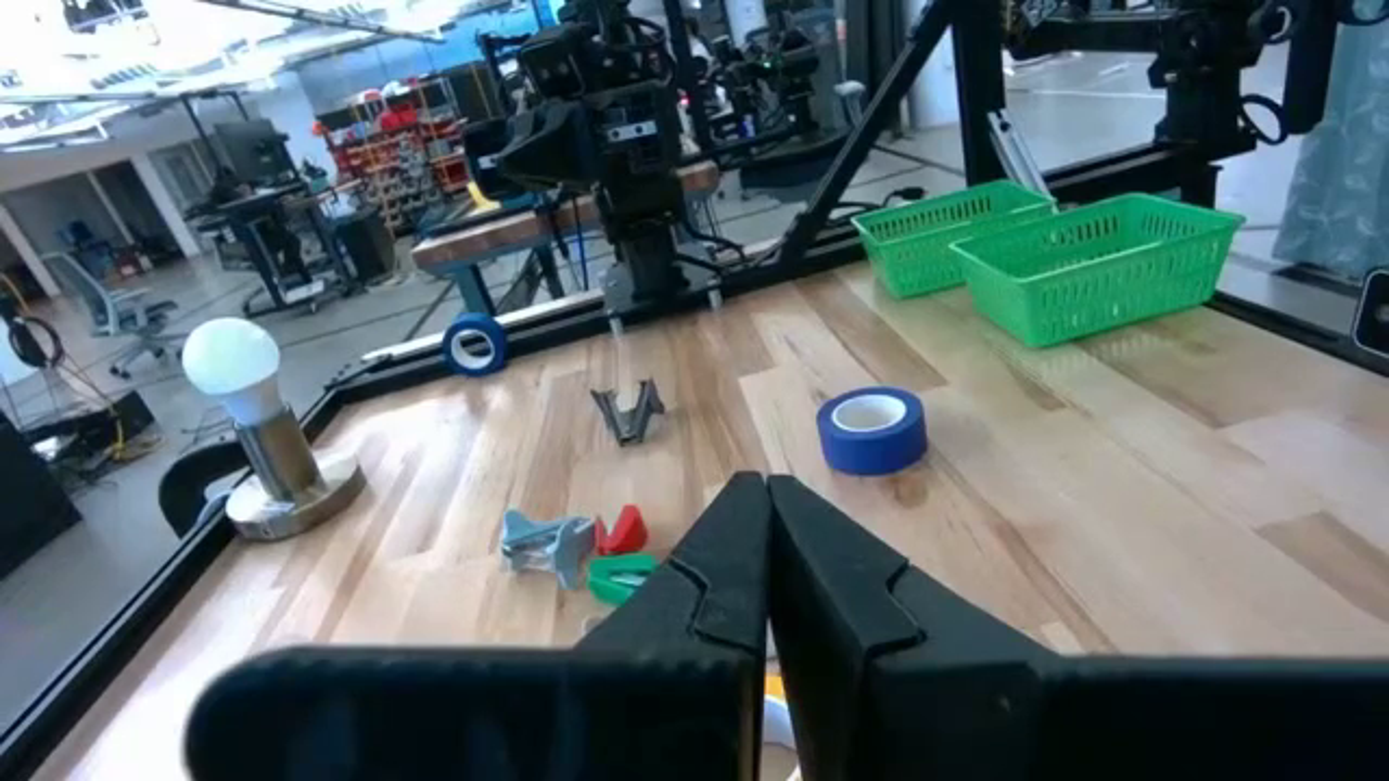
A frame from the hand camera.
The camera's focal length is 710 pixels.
the tape roll located at (871, 421) grip opening (cm)	6
